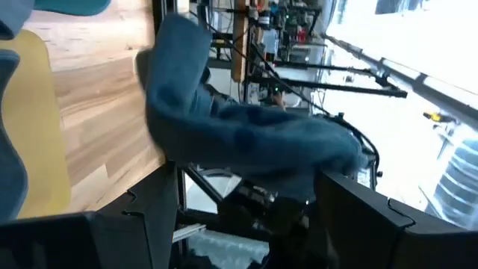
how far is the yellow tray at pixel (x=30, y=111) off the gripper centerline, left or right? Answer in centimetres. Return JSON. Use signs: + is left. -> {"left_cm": 23.2}
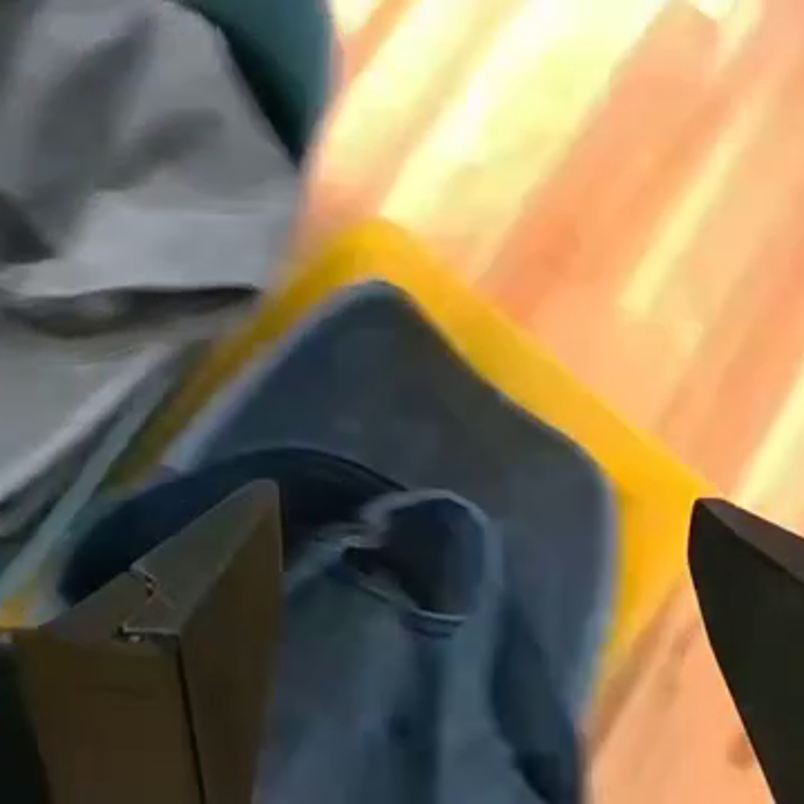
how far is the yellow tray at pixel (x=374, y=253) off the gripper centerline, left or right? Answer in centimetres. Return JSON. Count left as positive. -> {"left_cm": 5.7}
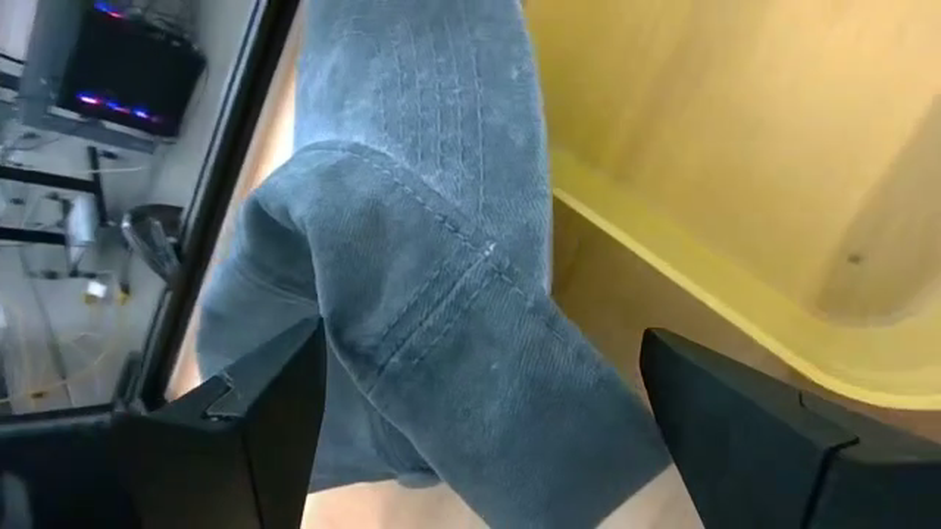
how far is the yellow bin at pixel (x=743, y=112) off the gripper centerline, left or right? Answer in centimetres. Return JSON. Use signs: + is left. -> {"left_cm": -7.5}
